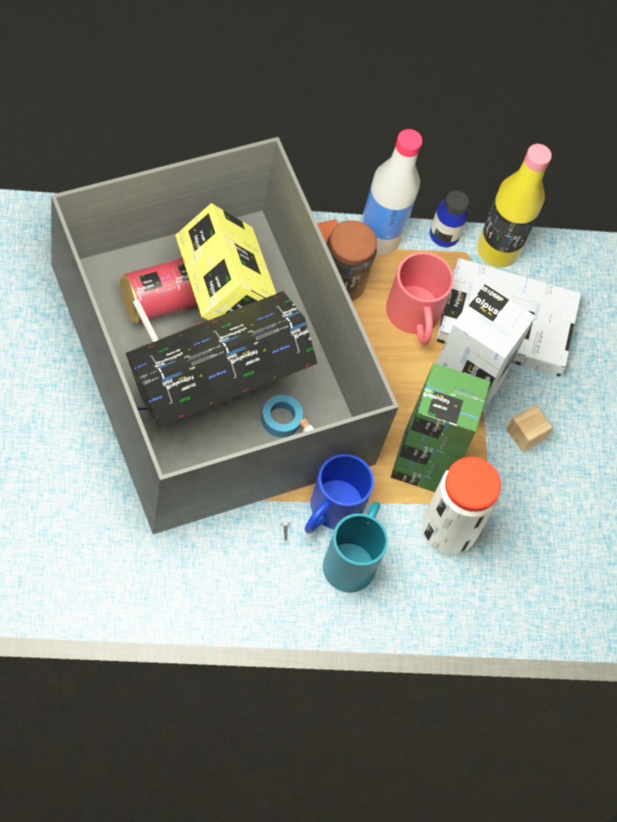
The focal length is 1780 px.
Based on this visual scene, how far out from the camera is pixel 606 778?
2.23 meters

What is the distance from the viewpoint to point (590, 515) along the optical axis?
2271 mm

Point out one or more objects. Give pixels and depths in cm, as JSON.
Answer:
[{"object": "pen", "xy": [145, 321], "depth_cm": 222.7}, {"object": "box", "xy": [439, 426], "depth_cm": 209.9}]

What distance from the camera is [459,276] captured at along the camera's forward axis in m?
2.37

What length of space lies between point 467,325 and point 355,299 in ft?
0.84

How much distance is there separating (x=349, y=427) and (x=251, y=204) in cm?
41.6

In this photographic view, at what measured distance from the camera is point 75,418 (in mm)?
2237

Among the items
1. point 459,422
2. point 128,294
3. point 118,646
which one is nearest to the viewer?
point 118,646

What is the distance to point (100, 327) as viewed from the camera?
83.12 inches

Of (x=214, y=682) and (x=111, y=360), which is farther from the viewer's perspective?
(x=111, y=360)

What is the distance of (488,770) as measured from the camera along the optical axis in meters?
2.20

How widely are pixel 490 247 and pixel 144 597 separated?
67.0cm

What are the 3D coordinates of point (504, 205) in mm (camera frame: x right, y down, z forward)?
(253, -266, 2296)

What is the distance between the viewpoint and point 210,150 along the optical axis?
10.477ft

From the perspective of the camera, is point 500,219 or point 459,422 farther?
point 500,219

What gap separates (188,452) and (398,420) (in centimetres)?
27.7

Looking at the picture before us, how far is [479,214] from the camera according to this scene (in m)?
3.21

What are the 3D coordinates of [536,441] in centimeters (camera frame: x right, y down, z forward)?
(29.3, 4.0, 228.8)
